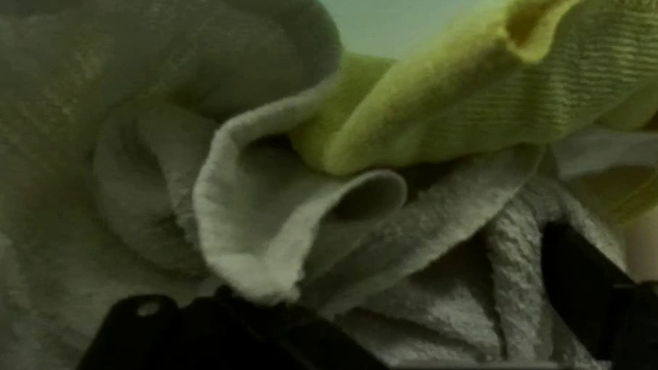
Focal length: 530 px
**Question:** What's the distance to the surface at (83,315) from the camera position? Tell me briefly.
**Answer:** Close to 148mm.

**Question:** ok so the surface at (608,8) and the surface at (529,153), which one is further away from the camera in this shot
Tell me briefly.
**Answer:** It's the surface at (529,153).

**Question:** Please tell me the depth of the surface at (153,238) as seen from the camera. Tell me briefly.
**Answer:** Roughly 147mm from the viewpoint.

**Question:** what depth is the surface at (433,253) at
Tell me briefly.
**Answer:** Around 134mm.

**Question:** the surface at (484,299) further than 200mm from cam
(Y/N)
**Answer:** N.

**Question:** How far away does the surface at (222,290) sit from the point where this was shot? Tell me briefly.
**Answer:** Estimated at 118mm.

